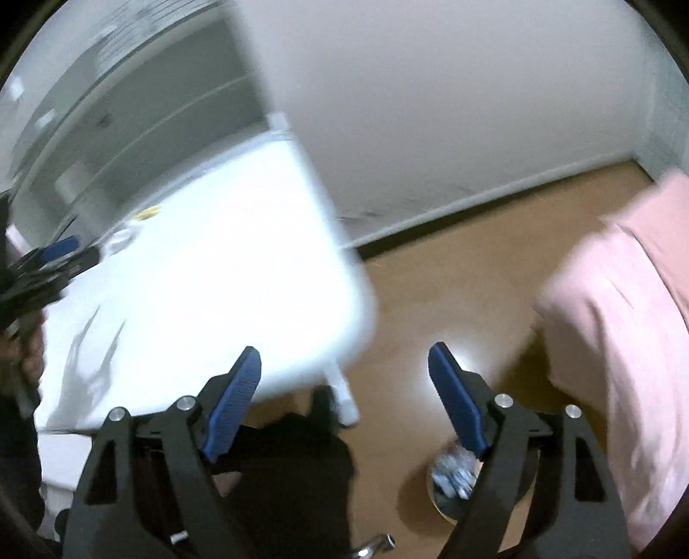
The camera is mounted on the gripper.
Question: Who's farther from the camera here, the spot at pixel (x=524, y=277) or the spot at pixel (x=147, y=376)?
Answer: spot at pixel (x=524, y=277)

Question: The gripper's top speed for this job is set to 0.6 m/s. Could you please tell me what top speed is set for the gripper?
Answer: The gripper's top speed is set to 0.6 m/s.

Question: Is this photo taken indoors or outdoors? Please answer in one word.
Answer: Indoors

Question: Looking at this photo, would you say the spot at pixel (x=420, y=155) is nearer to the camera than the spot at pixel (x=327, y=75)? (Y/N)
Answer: N

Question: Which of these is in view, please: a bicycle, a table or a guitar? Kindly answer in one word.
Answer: Table

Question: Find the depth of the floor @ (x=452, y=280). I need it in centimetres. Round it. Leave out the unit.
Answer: 91

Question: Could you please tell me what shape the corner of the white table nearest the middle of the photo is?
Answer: The corner of the white table is rounded.

